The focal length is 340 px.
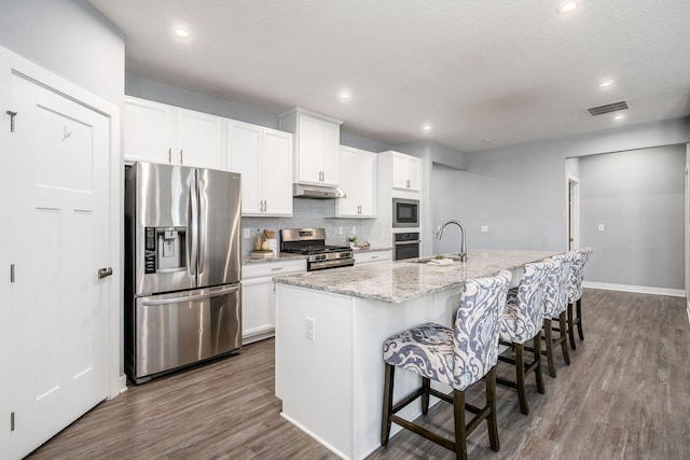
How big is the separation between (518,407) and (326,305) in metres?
1.53

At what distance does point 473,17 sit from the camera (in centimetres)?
231

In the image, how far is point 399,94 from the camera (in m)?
3.67

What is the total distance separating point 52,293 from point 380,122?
13.0 feet

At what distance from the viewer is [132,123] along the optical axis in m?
2.89

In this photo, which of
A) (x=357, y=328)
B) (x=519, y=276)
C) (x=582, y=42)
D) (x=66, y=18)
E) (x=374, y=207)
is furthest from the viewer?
(x=374, y=207)

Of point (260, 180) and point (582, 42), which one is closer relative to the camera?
point (582, 42)

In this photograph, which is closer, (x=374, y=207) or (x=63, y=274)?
(x=63, y=274)

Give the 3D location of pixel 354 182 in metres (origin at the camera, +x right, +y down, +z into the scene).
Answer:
(0.14, -0.70, 4.99)

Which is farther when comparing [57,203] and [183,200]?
[183,200]

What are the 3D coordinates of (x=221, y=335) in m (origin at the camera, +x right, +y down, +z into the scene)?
(-1.11, 0.95, 3.05)

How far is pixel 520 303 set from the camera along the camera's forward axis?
2.21 m

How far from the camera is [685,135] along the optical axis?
177 inches

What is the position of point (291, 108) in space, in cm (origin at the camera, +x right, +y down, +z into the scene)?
(-65, -148, 410)

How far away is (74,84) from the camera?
2062mm

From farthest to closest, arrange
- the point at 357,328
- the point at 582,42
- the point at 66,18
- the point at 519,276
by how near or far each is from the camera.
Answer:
the point at 519,276 > the point at 582,42 > the point at 66,18 > the point at 357,328

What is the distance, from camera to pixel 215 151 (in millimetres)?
3459

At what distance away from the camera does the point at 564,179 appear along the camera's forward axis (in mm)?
5555

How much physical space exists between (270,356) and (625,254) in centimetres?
642

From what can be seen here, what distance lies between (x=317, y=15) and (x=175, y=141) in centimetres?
177

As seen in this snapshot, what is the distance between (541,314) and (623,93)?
9.41 ft

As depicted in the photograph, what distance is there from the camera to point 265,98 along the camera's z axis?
12.5ft

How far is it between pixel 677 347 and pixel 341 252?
140 inches
